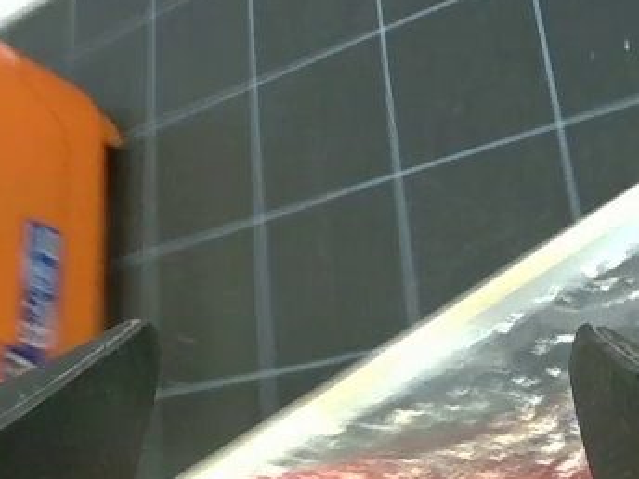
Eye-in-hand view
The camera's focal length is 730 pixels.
what depth is the spot at pixel [147, 194] at
1: 58 cm
2: 126 cm
Answer: 1: 58 cm
depth from camera for the spot at pixel [166, 364]
1: 53 cm
2: 75 cm
3: 107 cm
4: 37 cm
Answer: 1: 53 cm
how far away is the spot at pixel [197, 325] from the camera in this shot
1: 33 cm
2: 52 cm
Answer: 2: 52 cm
distance camera the spot at pixel [556, 212]
1: 39 cm
2: 27 cm
3: 19 cm
Answer: 1: 39 cm
What's the distance to the spot at pixel [342, 95] from the camera position?
1: 14 cm
2: 50 cm
3: 26 cm
4: 95 cm
Answer: 2: 50 cm
Can you measure the spot at pixel [556, 212] to the spot at pixel [359, 21]?
1: 13 cm
2: 8 cm
3: 33 cm
4: 20 cm
Answer: 4: 20 cm
Depth reading at the spot at pixel [273, 314]?
1: 24 cm
2: 48 cm
Answer: 2: 48 cm
